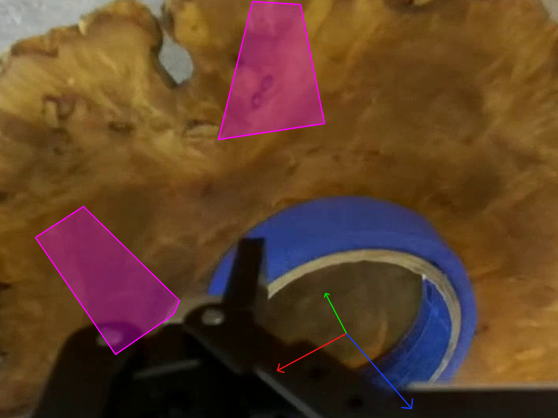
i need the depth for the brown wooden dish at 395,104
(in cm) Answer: Seen from the camera, the brown wooden dish at 395,104 lies at a depth of 17 cm.
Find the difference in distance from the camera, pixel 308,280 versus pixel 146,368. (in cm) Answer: From the viewpoint, pixel 308,280 is farther than pixel 146,368 by approximately 11 cm.
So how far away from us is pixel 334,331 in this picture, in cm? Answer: From the look of it, pixel 334,331 is 23 cm from the camera.
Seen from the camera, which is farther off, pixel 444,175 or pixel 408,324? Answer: In terms of distance to the camera, between pixel 444,175 and pixel 408,324 the larger belongs to pixel 408,324.
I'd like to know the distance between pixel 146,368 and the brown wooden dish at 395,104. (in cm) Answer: In the real scene, pixel 146,368 and the brown wooden dish at 395,104 are separated by 10 cm, point to point.
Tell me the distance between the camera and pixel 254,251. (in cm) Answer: The camera sees pixel 254,251 at a depth of 15 cm.
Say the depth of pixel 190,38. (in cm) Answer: The camera sees pixel 190,38 at a depth of 13 cm.
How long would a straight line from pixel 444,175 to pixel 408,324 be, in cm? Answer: Going straight from pixel 444,175 to pixel 408,324 covers 7 cm.
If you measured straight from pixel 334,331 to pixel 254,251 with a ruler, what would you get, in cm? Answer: The 3D distance between pixel 334,331 and pixel 254,251 comes to 10 cm.
